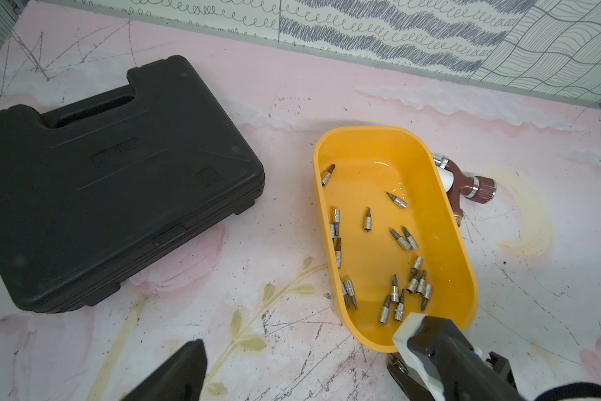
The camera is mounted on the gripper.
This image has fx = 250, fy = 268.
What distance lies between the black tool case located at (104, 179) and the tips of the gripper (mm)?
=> 259 mm
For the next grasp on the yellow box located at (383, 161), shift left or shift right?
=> right
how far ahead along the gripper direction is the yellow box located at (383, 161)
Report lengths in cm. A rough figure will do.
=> 31 cm
